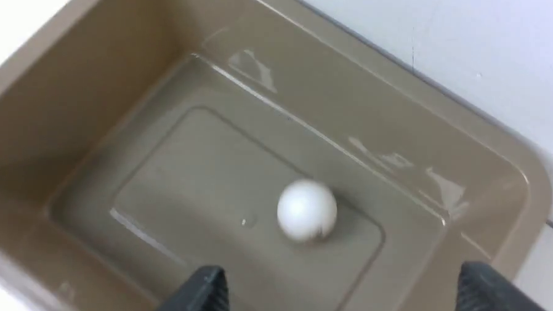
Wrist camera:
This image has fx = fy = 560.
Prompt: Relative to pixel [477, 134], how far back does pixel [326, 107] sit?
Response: About 7.5 cm.

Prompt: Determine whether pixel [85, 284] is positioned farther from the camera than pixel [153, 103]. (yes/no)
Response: No.

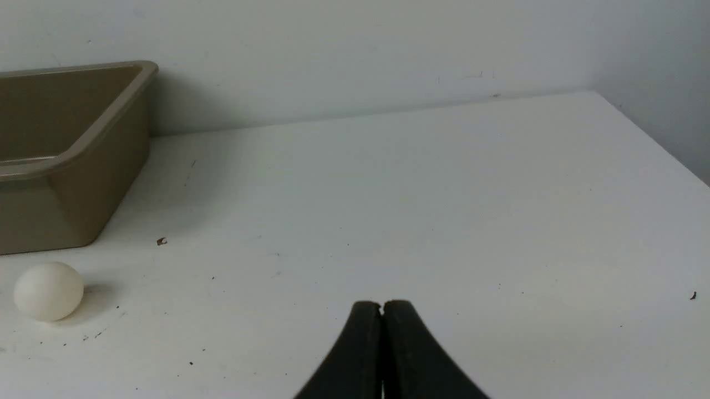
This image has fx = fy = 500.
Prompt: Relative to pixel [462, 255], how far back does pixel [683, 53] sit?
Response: About 20.4 cm.

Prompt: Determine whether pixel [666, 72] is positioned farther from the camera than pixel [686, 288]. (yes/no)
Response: Yes.

